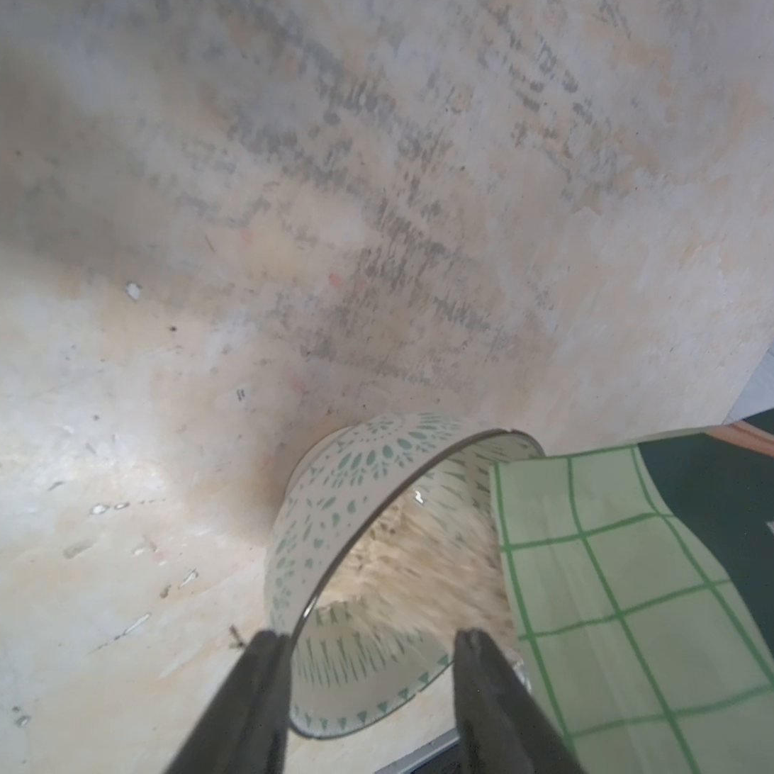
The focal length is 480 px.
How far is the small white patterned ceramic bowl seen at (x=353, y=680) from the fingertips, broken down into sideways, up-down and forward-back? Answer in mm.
Approximately 1 mm left, 92 mm down and 49 mm forward.
